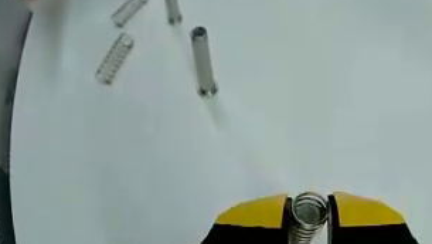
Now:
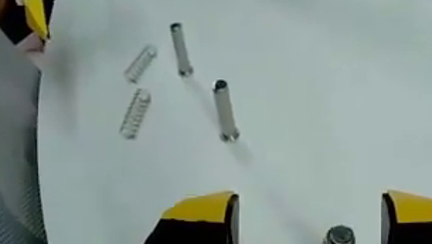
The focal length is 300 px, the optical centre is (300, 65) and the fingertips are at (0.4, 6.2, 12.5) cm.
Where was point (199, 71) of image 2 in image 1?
[188, 21]
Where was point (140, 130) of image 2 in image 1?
[116, 75]
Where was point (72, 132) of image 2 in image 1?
[54, 74]
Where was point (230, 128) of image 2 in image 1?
[208, 82]
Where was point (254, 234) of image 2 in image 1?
[223, 197]
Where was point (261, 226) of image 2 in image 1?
[227, 192]
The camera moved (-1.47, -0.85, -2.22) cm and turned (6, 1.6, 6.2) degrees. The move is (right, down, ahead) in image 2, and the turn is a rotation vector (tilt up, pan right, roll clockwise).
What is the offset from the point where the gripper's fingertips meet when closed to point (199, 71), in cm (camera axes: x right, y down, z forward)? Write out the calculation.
In image 1: (188, 21)
Lens distortion: small
Corrected for the turn = (188, 21) rotated by (-6, -1.6, -6.2) degrees = (177, 65)
Disparity in x = 177 - 199 = -22 px
Pixels from centre = 177 - 300 = -123 px
Depth = (focal length * move right - pixels from centre * move ahead) / disparity = (300 * (-1.47) - (-123) * (-2.22)) / (-22) = (-441 - 273.06) / (-22) = -714.06 / (-22) = 32.5 cm
Right of the camera ≈ -11.5 cm
Down from the camera ≈ 0.7 cm
Offset = (right, down, depth) - fingertips = (-11.5, 0.7, 32.5) - (0.4, 6.2, 12.5) = (-11.9, -5.5, 20.0) cm
Would closing now pinch that exact spot? no
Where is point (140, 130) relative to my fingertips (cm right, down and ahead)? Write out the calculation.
In image 1: (116, 75)
Lens distortion: too large to triangulate
Depth ≈ 24.4 cm
Right of the camera ≈ -14.8 cm
Down from the camera ≈ 6.0 cm
Offset = (right, down, depth) - fingertips = (-14.8, 6.0, 24.4) - (0.4, 6.2, 12.5) = (-15.2, -0.2, 11.9) cm
Would closing now pinch that exact spot? no
